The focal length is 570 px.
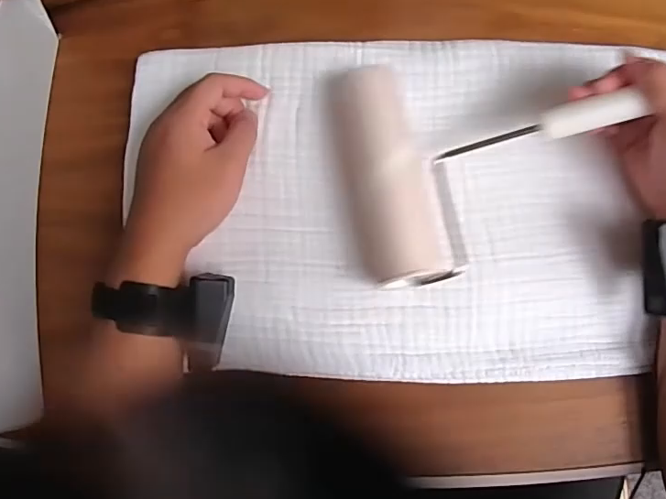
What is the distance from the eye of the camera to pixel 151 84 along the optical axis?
444 mm

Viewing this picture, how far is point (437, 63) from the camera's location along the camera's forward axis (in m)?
0.437

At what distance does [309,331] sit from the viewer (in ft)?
1.346

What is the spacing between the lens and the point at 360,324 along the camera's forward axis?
0.406m

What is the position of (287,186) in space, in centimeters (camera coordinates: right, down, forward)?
(-3.5, -4.8, 43.1)

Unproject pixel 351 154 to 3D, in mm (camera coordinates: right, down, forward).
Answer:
(13, -70, 411)

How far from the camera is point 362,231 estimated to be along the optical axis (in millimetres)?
402

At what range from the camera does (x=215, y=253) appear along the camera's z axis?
1.389 feet

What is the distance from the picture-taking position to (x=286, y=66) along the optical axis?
44.4cm

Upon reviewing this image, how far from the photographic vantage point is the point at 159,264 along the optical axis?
0.377 metres

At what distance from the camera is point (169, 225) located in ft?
1.233

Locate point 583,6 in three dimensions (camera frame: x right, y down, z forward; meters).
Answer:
(0.227, -0.233, 0.458)
